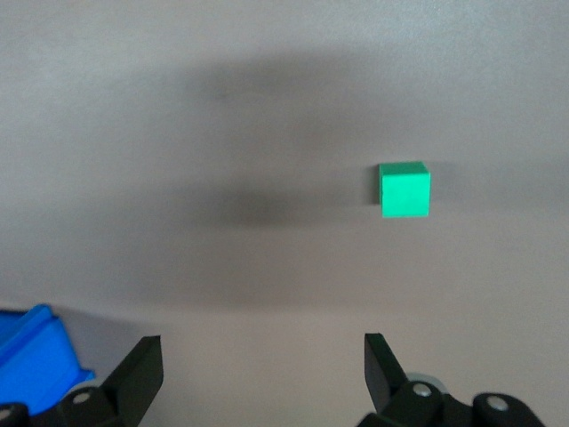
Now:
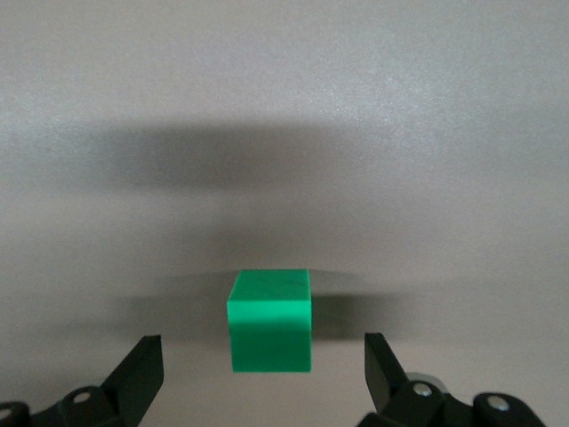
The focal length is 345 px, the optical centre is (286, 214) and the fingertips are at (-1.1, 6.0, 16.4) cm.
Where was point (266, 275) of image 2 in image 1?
[398, 165]
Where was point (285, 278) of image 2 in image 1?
[410, 165]
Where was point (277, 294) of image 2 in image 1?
[411, 172]
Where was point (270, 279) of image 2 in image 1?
[402, 167]
